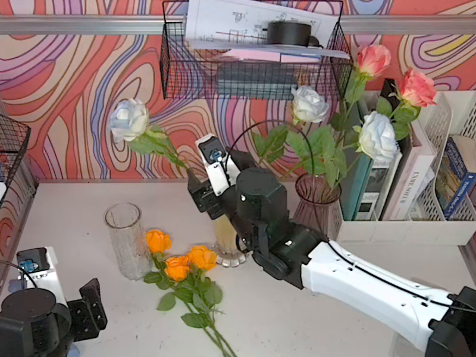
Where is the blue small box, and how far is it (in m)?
(454, 182), 1.030 m
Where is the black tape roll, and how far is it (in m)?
(289, 33), 0.835 m
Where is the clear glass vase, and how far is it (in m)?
(128, 237), 0.906 m
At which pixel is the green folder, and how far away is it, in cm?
(359, 164), 89.7 cm
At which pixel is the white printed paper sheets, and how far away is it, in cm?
(211, 18), 86.5 cm
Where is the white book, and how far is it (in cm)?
(419, 165), 91.4 cm
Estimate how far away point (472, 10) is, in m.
0.911
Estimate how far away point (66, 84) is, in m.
1.037
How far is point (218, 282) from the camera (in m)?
1.012
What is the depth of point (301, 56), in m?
0.844
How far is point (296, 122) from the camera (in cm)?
81.8
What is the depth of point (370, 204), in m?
1.025
